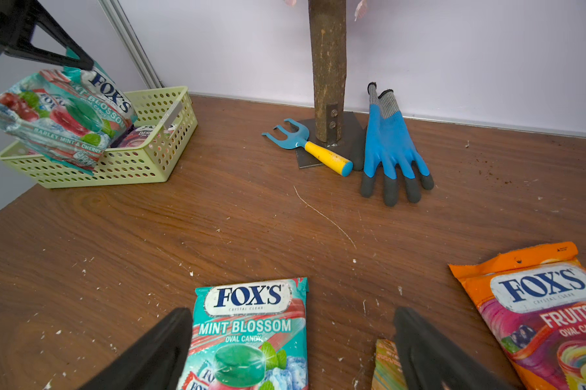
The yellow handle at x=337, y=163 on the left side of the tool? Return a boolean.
False

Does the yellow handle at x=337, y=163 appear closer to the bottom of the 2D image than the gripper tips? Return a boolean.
False.

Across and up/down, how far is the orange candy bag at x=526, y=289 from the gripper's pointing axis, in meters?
The in-plane displacement from the gripper axis to the orange candy bag at x=526, y=289 amounts to 0.249 m to the right and 0.093 m down.

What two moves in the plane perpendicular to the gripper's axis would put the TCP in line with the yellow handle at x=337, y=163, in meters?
Aligning the claw with the yellow handle at x=337, y=163 in the gripper frame takes 0.086 m to the right and 0.027 m down.

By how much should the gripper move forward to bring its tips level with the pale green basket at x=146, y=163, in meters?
About 0.311 m, forward only.

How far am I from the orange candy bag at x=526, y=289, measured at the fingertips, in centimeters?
I'd put it at 28.4 cm.

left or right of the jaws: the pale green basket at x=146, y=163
It's left for the pale green basket at x=146, y=163.

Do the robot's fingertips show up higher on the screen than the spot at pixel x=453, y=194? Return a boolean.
False.

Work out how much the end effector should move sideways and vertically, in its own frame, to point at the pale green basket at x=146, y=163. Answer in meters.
The gripper should go 0.249 m to the left and 0.037 m down.

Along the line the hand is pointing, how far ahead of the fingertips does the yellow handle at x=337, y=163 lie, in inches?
11.2 in more.

